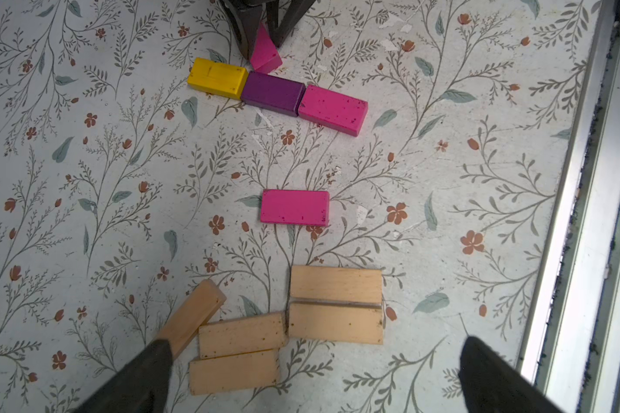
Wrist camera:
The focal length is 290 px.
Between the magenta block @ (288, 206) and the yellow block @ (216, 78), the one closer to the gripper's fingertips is the magenta block.
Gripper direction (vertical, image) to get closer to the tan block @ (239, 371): down.
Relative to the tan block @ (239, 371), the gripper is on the right.
